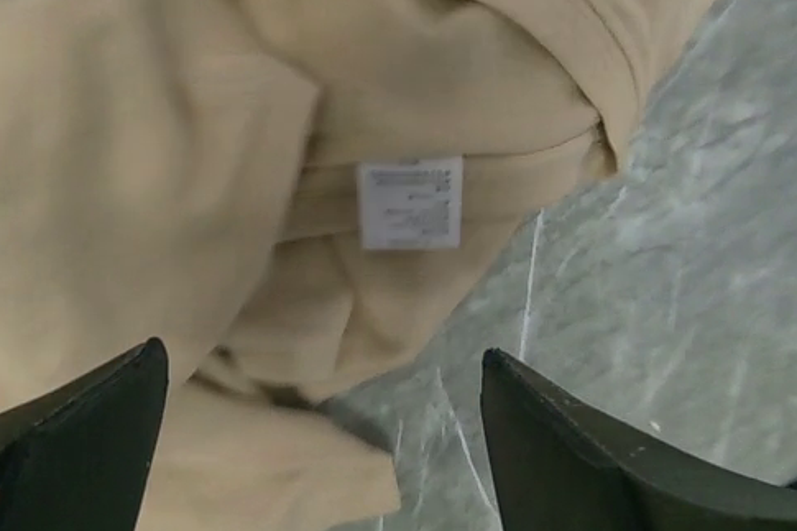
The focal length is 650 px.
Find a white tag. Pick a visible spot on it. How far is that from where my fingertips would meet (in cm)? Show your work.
Where the fingertips would meet: pixel (322, 361), depth ≈ 14.9 cm
White tag: pixel (410, 199), depth ≈ 19.3 cm
Ahead = object depth - fingertip depth = 19.3 - 14.9 = 4.4 cm
Right of the fingertips ≈ 2.5 cm
Down from the fingertips ≈ -4.3 cm
Straight-line distance = √(ahead² + right² + down²) = √(4.4² + 2.5² + (-4.3)²) = 6.6 cm
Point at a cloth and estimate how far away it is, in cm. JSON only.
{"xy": [114, 99], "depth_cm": 14.0}
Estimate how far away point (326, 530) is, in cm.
27.2
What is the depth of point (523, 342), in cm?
27.4
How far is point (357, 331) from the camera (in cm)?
22.7
